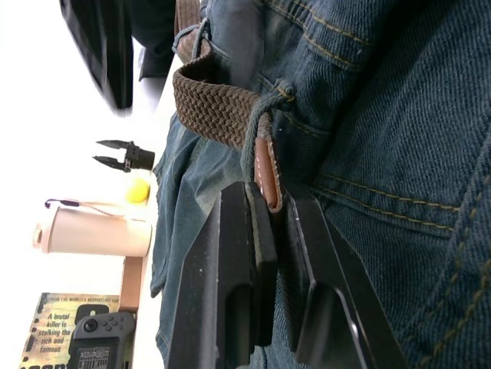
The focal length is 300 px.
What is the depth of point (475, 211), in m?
0.071
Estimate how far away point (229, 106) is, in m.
0.128
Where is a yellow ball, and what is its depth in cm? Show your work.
Position in the image: (139, 191)
Endpoints: (133, 203), (144, 179)
Apparent size = √((144 - 133)² + (203 - 179)²) = 26 px
Actual size ≈ 6.2 cm
Depth = focal length · actual size / apparent size = 300 · 6.2 / 26 = 71.5 cm
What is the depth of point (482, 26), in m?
0.075
